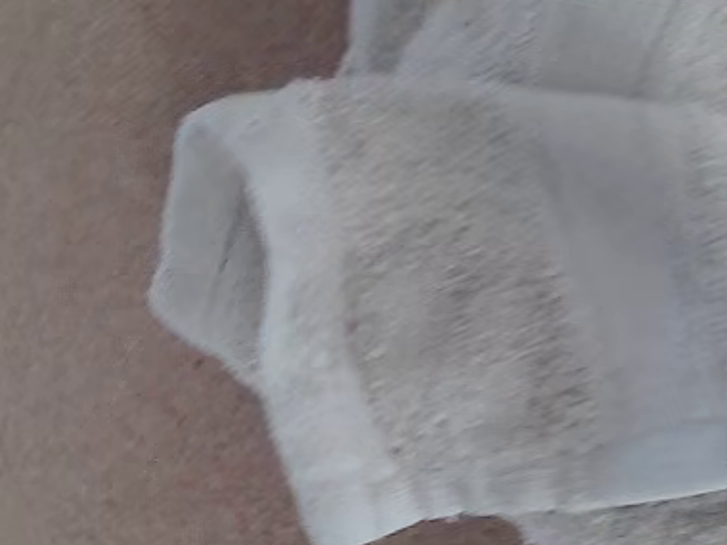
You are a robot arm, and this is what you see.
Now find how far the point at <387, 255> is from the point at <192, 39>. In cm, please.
8.8 cm

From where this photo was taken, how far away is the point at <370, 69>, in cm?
22.3 cm

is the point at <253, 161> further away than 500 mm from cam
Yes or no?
No

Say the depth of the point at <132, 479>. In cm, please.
25.2 cm

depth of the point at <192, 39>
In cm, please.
25.4 cm

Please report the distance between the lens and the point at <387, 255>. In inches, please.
8.1 in

